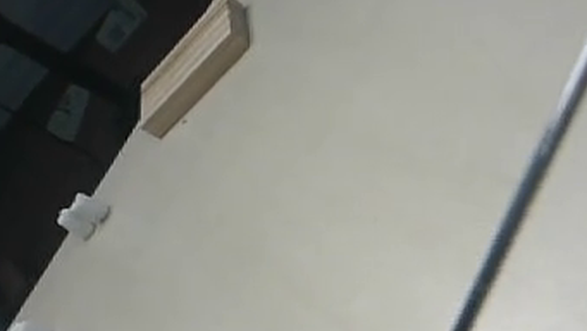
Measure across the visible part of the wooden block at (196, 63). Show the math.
Actual size ≈ 12.0 cm
Opposite edges: (141, 129), (244, 7)
Apparent size = √((244 - 141)² + (129 - 7)²) = 160 px
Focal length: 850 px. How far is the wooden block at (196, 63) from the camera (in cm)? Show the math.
Distance = focal length · actual size / apparent size = 850 · 12.0 / 160 = 63.8 cm
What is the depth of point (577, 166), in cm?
34.4
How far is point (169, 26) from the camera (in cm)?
150.3
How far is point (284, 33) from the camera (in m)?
0.58
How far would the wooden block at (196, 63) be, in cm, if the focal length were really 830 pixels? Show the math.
Distance = focal length · actual size / apparent size = 830 · 12.0 / 160 = 62.2 cm
